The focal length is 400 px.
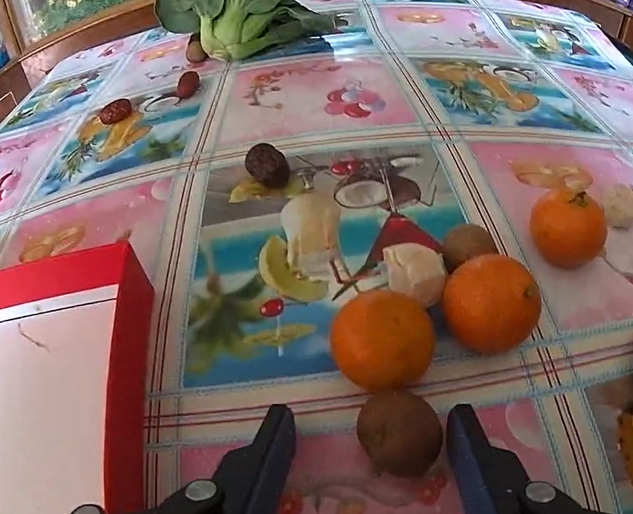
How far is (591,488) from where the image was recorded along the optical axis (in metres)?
0.092

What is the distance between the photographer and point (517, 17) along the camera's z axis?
0.392m

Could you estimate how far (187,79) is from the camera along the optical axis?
0.293 metres

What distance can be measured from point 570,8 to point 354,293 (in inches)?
56.50

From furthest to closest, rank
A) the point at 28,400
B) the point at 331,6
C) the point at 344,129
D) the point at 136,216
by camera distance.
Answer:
the point at 331,6 > the point at 344,129 > the point at 136,216 > the point at 28,400

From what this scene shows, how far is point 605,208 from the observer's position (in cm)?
17.2

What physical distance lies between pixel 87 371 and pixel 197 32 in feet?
1.085

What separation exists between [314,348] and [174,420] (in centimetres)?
5.6

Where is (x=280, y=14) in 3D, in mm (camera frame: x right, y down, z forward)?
(-40, -226, 324)

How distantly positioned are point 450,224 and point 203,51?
301mm

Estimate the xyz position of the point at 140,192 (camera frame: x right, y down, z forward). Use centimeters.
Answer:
(-10.1, -3.9, 21.4)

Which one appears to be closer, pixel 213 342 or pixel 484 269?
pixel 484 269

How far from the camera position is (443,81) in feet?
0.906

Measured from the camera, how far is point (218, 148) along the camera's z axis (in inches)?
9.14

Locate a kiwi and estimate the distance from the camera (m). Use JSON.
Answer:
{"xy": [401, 435], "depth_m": 0.098}

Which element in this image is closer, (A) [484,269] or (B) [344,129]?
(A) [484,269]

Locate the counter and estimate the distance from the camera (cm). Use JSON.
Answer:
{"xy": [601, 290], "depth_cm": 14.3}

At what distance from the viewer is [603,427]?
0.105 metres

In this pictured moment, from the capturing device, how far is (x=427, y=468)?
0.098 m
